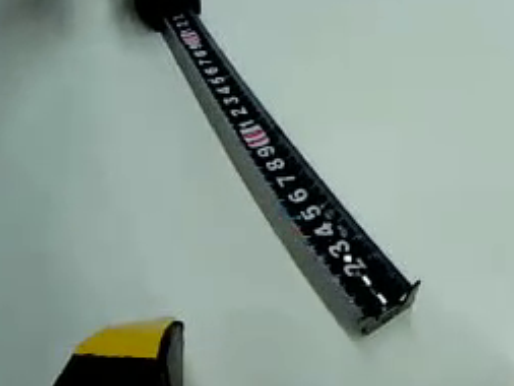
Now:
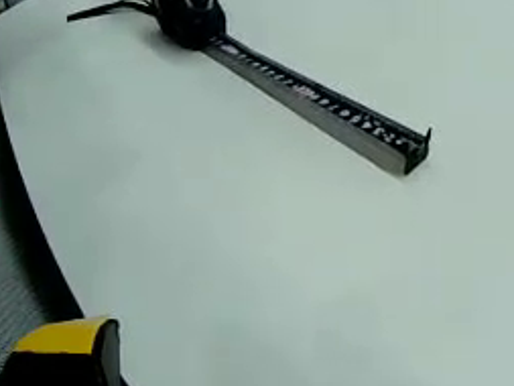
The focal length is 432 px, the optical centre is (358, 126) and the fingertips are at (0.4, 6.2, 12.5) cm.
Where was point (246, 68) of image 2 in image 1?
[194, 65]
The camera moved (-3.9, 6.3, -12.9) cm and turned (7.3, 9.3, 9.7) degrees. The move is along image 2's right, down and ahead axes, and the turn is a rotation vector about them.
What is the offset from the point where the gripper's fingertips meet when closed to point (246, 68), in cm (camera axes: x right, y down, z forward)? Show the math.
In image 1: (194, 65)
Lens distortion: small
Without the rotation = (194, 65) rotated by (-7.3, -9.3, -9.7) degrees = (105, 154)
Disparity in x = 105 − 246 = -141 px
Pixels from centre = 105 − 358 = -253 px
Depth = (focal length × move right − pixels from centre × move ahead) / disparity = (432 × (-3.9) − (-253) × (-12.9)) / (-141) = (-1684.8 − 3263.7) / (-141) = -4948.5 / (-141) = 35.1 cm
Right of the camera ≈ -9.4 cm
Down from the camera ≈ -4.9 cm
From the fingertips = (right, down, depth) − fingertips = (-9.4, -4.9, 35.1) − (0.4, 6.2, 12.5) = (-9.8, -11.1, 22.6) cm
Between the fingers? no
